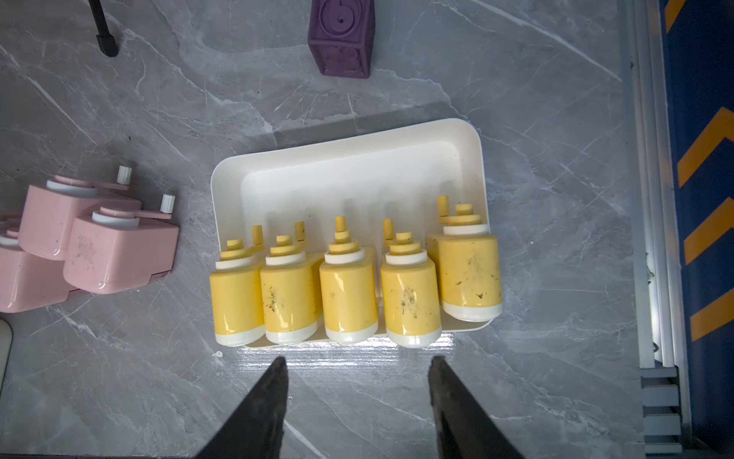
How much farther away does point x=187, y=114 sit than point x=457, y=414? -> About 0.243 m.
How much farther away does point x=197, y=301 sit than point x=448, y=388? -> About 0.240 m.
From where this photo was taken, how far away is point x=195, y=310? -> Depth: 0.318 m.
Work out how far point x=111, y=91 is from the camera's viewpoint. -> Depth: 0.323 m.
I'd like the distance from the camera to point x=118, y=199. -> 0.290 m from the camera.
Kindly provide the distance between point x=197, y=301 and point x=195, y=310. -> It's about 0.012 m.
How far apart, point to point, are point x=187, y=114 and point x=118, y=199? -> Best guess: 0.119 m.
